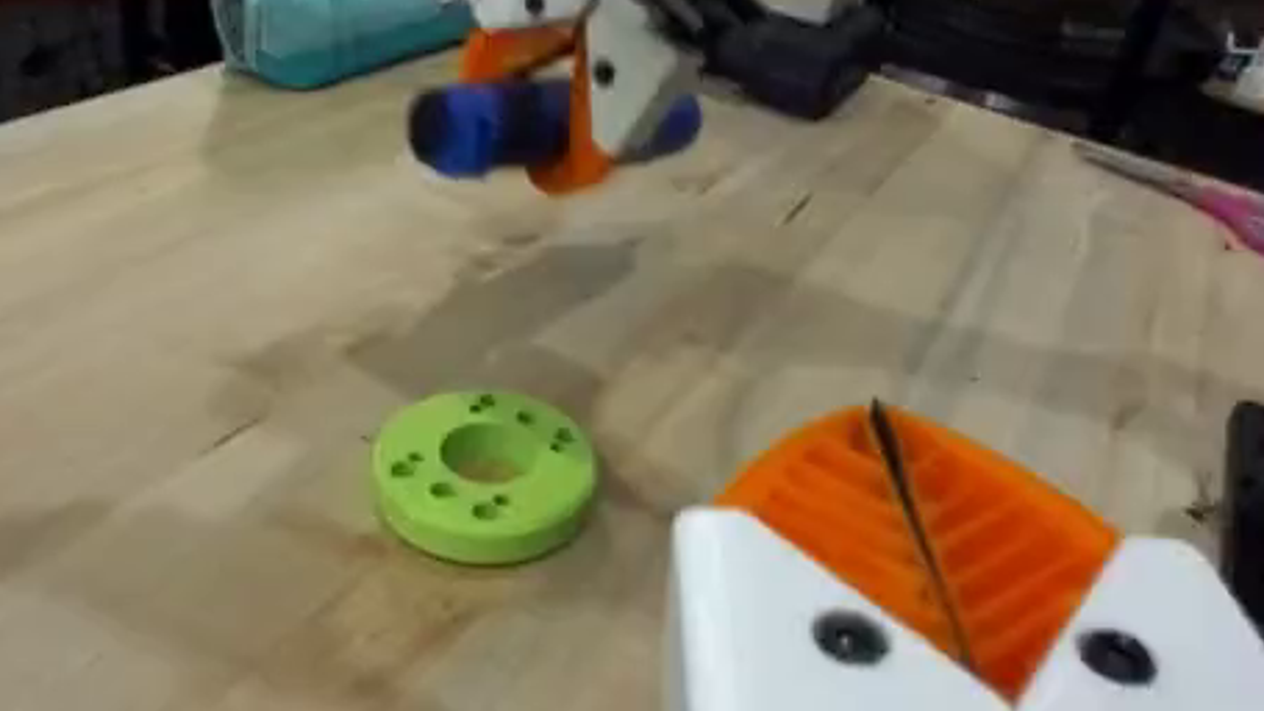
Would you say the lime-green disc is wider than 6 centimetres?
Yes
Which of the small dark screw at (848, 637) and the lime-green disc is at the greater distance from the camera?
lime-green disc
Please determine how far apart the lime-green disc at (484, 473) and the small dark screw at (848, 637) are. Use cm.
31.3
